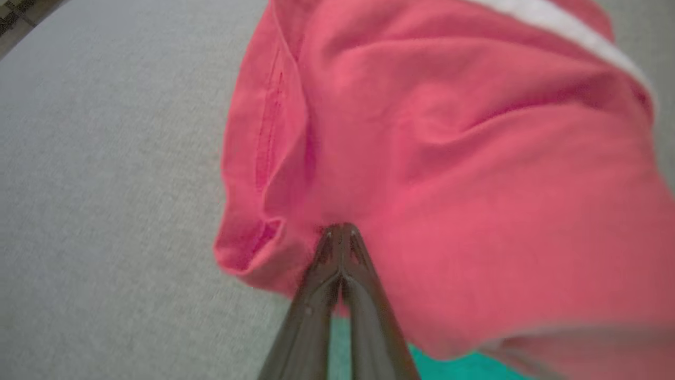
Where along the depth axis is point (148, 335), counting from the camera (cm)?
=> About 12.1 centimeters
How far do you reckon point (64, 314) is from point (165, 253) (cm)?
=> About 7.4 centimeters
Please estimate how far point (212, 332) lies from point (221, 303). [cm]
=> About 1.3 centimeters
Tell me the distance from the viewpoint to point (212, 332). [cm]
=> About 11.4 centimeters
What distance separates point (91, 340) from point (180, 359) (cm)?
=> About 5.9 centimeters
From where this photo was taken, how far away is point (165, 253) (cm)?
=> About 13.3 centimeters
